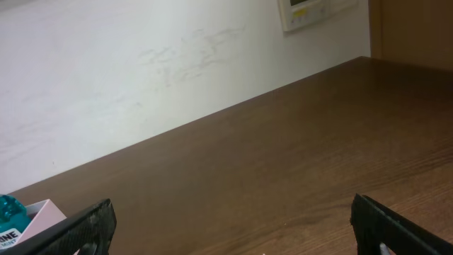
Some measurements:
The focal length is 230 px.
What forward distance along the tool axis separates the fingertips from the bottle located at [15, 219] (centimetres)? Just the number. -> 12.9
Should the gripper go up or down in the onboard camera view so it's aimed squarely at the bottle located at [15, 219]? -> down
If you want to line up with the bottle located at [15, 219], is it a left or a right move? -> left
